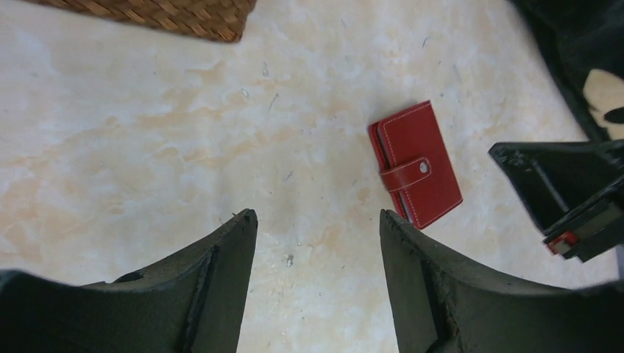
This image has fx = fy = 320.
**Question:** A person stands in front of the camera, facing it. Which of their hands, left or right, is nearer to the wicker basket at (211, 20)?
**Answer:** Right

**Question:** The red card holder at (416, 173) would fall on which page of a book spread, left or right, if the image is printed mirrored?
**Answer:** Left

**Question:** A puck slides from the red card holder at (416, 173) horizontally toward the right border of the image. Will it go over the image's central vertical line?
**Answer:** No

